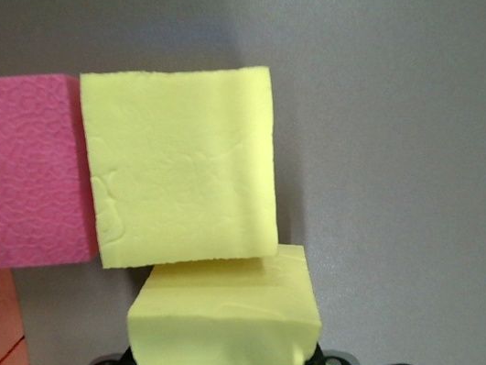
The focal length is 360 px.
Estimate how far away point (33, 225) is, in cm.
11.8
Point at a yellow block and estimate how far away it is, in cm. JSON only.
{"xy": [179, 142], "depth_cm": 11.4}
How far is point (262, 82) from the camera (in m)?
0.11
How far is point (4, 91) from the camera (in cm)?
11.0
